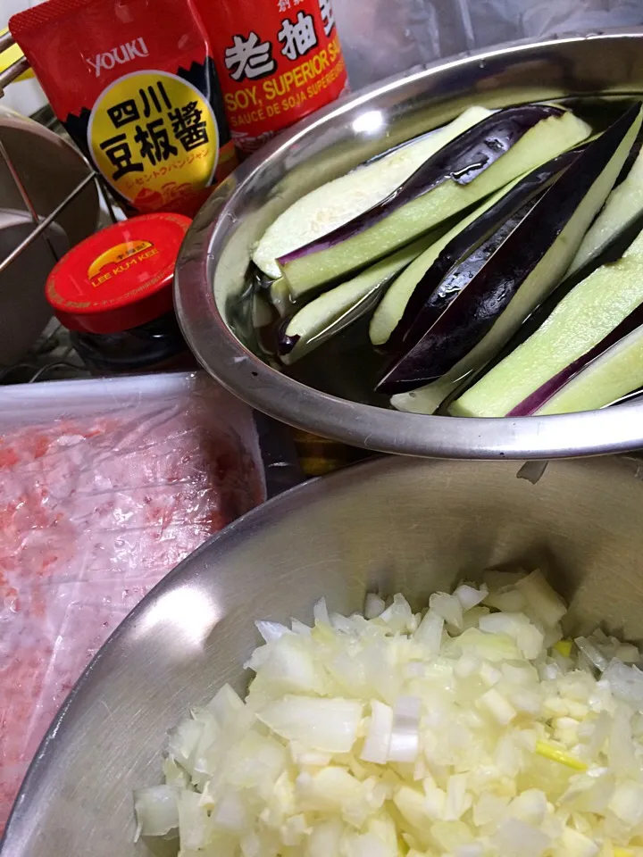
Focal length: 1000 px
Query: what depth is the eggplant half located at x=439, y=190 at
Result: 38 centimetres
Query: From the camera's point of view, which is nearer: the spot at x=546, y=386 or the red bottle cap?
Result: the spot at x=546, y=386
Query: the camera and the spot at x=132, y=21 more than 18 centimetres apart?
Result: yes
Query: What distance separates the yellow circular label from the camera?
Result: 41 centimetres
Query: What depth would a depth sensor at the camera report for the spot at x=252, y=226?
Result: 41 centimetres
Query: Depth reading at the spot at x=388, y=239?
Result: 38 centimetres
